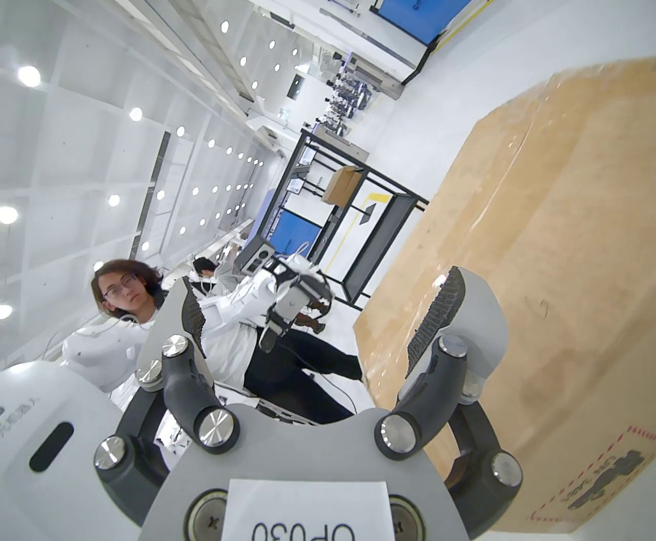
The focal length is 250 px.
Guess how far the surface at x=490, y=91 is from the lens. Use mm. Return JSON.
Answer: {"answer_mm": 1598}
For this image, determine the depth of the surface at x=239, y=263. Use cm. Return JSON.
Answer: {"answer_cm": 40}
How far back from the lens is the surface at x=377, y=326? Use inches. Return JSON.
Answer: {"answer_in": 12}
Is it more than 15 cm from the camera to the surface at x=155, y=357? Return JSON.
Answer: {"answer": false}
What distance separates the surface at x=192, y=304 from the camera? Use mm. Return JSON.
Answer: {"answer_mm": 105}
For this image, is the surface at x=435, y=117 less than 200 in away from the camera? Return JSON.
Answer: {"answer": true}
